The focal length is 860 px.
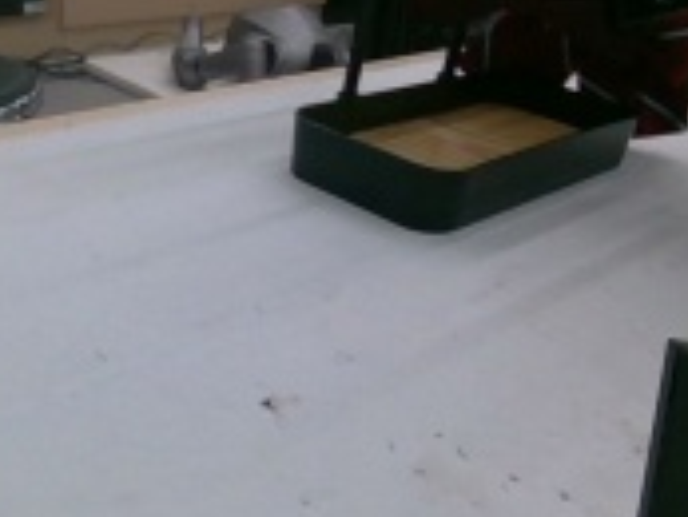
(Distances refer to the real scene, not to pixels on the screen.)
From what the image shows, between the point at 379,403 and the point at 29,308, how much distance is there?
12.4 cm

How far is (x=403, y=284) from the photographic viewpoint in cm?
34.9

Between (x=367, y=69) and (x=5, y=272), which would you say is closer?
(x=5, y=272)

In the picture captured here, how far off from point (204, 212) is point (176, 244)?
3.7 centimetres

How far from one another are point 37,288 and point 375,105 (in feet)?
0.787

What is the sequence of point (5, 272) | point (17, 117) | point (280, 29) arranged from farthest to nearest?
point (280, 29), point (17, 117), point (5, 272)

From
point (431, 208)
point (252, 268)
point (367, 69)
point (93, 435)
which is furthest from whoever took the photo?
point (367, 69)

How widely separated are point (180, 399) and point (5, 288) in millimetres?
90

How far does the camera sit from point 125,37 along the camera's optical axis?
296.7cm

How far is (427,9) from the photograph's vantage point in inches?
20.79

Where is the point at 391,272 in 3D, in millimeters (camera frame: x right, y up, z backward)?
(18, -6, -357)

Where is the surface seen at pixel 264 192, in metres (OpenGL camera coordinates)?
(-0.039, 0.031, -0.411)

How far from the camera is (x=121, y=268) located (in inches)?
12.73

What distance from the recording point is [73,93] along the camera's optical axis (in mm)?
2475

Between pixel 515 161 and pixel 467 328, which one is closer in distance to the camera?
pixel 467 328

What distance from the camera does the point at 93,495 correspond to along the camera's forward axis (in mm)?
213

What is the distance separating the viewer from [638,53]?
0.532m

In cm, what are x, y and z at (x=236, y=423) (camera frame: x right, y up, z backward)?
(-3.2, -4.9, -25.0)

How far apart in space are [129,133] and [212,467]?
0.890 ft

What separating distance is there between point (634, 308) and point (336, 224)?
0.127 metres

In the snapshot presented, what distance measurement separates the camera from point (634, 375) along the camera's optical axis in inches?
12.37

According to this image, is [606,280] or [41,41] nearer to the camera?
[606,280]

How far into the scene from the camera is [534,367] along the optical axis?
308mm
